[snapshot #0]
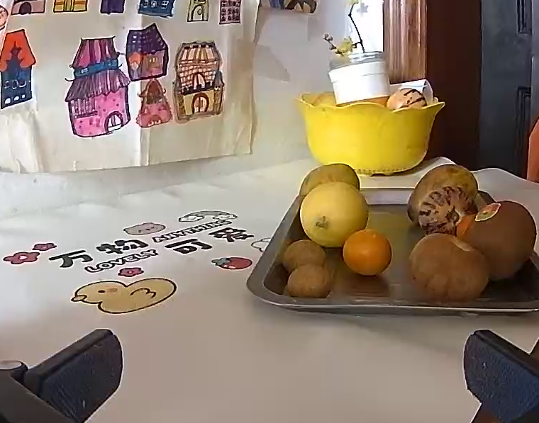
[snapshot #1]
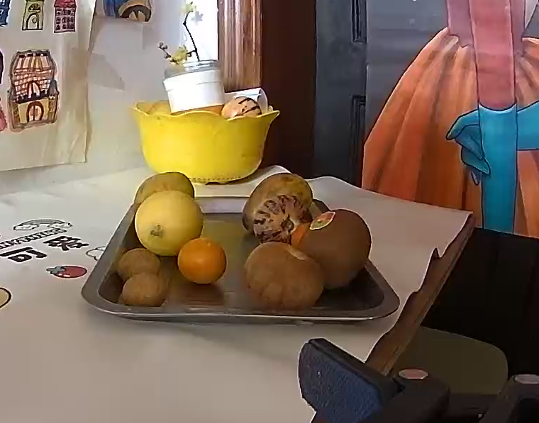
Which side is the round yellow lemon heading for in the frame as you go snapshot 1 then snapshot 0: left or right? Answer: Right.
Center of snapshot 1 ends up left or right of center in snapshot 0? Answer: Right.
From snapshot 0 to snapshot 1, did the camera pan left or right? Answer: Right.
